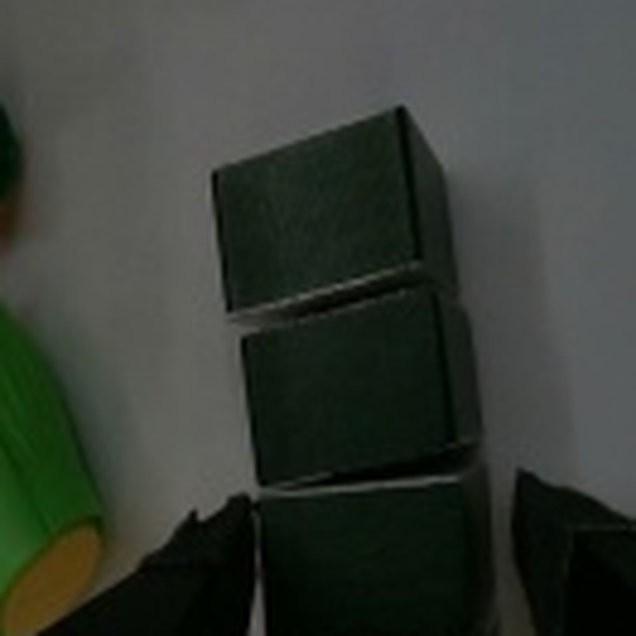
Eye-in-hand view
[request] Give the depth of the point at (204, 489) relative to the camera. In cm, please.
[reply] 16.5cm
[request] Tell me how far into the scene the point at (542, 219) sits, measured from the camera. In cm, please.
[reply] 14.2cm
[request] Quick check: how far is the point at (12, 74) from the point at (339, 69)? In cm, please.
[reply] 8.7cm
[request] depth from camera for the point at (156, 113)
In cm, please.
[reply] 17.7cm
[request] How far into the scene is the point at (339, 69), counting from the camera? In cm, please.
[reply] 16.0cm
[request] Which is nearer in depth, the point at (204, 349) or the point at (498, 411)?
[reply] The point at (498, 411)
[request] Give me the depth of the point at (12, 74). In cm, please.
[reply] 19.4cm
